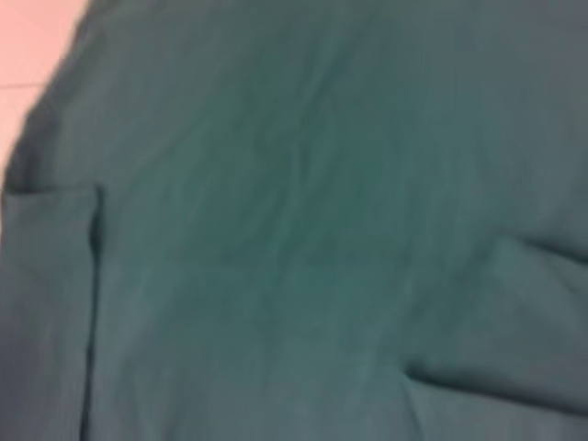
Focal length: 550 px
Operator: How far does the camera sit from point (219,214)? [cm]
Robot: 37 cm
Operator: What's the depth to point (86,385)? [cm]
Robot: 36 cm
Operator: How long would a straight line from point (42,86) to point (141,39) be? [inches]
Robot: 4 in
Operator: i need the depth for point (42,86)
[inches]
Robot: 20 in
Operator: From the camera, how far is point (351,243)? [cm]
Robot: 32 cm
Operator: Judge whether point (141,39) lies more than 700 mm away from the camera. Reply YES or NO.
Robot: NO
